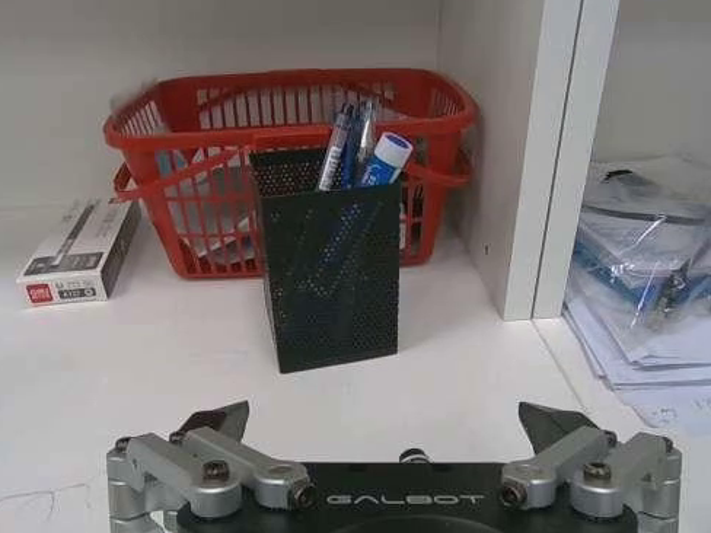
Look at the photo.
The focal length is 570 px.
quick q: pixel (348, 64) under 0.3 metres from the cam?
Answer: No.
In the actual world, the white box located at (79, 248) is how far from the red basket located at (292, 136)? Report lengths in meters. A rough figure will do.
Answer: About 0.20 metres.
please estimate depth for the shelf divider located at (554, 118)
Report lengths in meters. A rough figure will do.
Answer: About 0.30 metres.
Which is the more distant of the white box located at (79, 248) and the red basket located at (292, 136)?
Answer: The white box.
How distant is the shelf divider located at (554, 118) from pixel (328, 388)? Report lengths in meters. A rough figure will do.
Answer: About 0.19 metres.
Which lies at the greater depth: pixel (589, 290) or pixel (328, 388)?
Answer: Pixel (589, 290).
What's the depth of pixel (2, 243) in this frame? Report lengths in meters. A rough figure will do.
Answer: About 0.48 metres.
